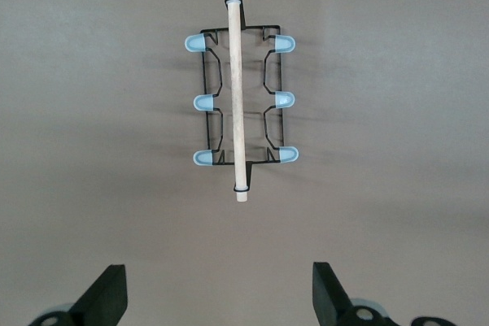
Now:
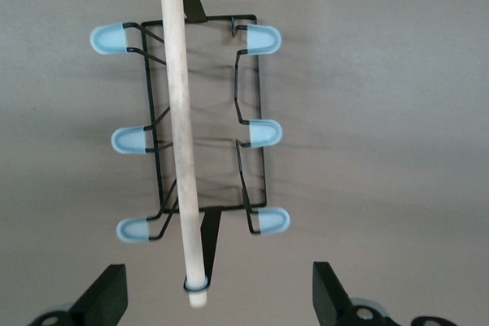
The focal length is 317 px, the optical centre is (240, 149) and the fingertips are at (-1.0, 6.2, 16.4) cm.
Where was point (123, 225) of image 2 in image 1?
[197, 154]
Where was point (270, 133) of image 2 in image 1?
[288, 100]
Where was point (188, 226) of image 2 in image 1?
[239, 157]
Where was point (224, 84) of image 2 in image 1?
[256, 73]
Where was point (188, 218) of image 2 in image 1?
[239, 154]
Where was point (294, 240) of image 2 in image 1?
[302, 186]
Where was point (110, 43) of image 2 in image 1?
[196, 45]
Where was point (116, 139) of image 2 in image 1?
[196, 102]
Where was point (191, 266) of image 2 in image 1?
[240, 173]
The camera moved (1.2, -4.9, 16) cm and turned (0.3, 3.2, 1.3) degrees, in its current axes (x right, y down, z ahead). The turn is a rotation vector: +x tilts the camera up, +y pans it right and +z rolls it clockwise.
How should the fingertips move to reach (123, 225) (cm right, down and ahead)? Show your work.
In image 1: (197, 154)
Lens distortion: small
Corrected for the turn = (197, 154) rotated by (-0.3, -3.2, -1.3) degrees = (179, 157)
Disparity in y = 157 - 225 = -68 px
Pixels from centre = 157 - 149 = 8 px
Depth = (focal length * move down - pixels from centre * move ahead) / disparity = (317 * (-4.9) - 8 * 16) / (-68) = (-1553.3 - 128) / (-68) = -1681.3 / (-68) = 24.7 cm
Right of the camera = (x - centre x) * depth / focal length = (123 - 240) * 24.7 / 317 = -9.1 cm
Down from the camera = (y - centre y) * depth / focal length = (225 - 149) * 24.7 / 317 = 5.9 cm
From the fingertips = (right, down, depth) - fingertips = (-9.1, 5.9, 24.7) - (-1.0, 6.2, 16.4) = (-8.1, -0.3, 8.3) cm
Would closing now pinch that exact spot? no
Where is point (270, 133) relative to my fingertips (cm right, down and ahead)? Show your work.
In image 1: (288, 100)
Lens distortion: small
Corrected for the turn = (288, 100) rotated by (-0.3, -3.2, -1.3) degrees = (269, 101)
Disparity in y = 101 - 133 = -32 px
Pixels from centre = 101 - 149 = -48 px
Depth = (focal length * move down - pixels from centre * move ahead) / disparity = (317 * (-4.9) - (-48) * 16) / (-32) = (-1553.3 - (-768)) / (-32) = -785.3 / (-32) = 24.5 cm
Right of the camera = (x - centre x) * depth / focal length = (270 - 240) * 24.5 / 317 = 2.3 cm
Down from the camera = (y - centre y) * depth / focal length = (133 - 149) * 24.5 / 317 = -1.2 cm
From the fingertips = (right, down, depth) - fingertips = (2.3, -1.2, 24.5) - (-1.0, 6.2, 16.4) = (3.3, -7.4, 8.1) cm
Would closing now pinch that exact spot? no
